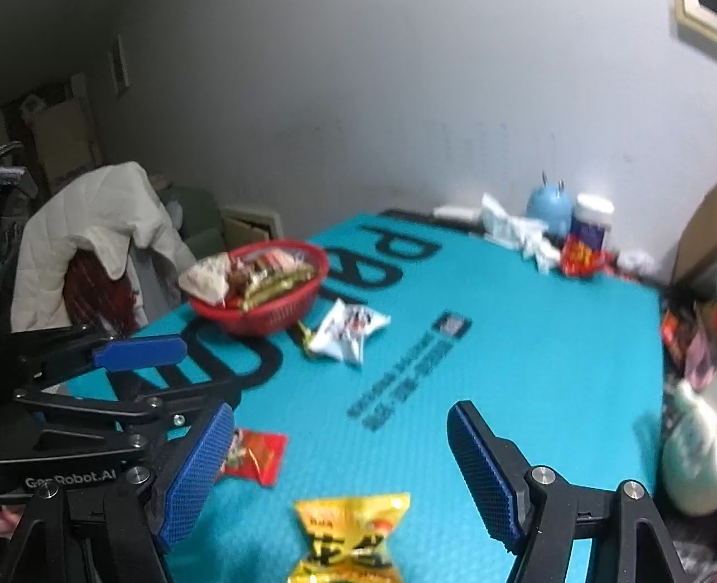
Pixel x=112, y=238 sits 0.668 m from the camera.
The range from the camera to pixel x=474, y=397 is 0.289 m.
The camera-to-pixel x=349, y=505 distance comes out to 0.188 m.
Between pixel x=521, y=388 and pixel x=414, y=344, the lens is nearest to pixel x=521, y=388.
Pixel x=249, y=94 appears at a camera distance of 0.882 m.
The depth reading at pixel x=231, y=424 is 0.107 m.
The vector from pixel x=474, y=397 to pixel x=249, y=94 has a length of 1.011 m.
